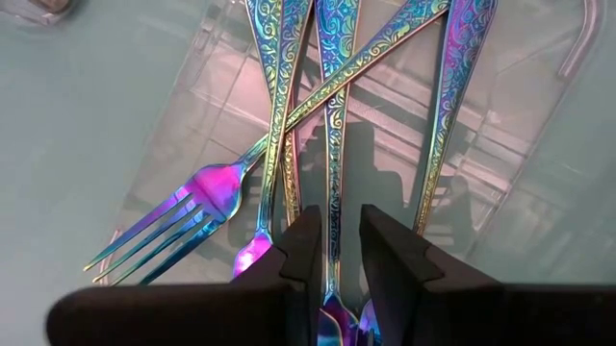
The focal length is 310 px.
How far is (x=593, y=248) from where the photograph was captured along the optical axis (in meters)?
0.12

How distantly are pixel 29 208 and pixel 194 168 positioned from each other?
0.09m

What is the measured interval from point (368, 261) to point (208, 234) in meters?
0.07

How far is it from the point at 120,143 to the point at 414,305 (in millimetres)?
141

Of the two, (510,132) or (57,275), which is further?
(57,275)

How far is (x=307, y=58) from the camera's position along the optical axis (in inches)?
4.99

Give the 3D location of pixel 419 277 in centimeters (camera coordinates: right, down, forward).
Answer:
(2.2, 2.1, 6.2)

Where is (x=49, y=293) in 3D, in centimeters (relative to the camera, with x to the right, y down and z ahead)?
(-12.7, 5.9, 15.2)

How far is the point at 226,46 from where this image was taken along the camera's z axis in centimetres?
13.6

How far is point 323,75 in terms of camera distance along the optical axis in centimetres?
12.4

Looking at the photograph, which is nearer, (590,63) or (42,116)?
(590,63)

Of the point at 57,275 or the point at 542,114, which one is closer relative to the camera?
the point at 542,114

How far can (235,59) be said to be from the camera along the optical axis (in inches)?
5.33

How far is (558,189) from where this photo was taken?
0.12 m

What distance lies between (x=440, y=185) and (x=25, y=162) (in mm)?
193

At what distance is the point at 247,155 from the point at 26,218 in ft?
0.39

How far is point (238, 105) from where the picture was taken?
0.447ft

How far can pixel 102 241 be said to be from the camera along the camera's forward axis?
14.7cm

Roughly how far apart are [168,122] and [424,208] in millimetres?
117

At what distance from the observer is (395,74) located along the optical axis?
12.9 centimetres

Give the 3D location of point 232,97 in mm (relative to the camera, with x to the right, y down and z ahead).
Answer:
(-33, -33, 136)
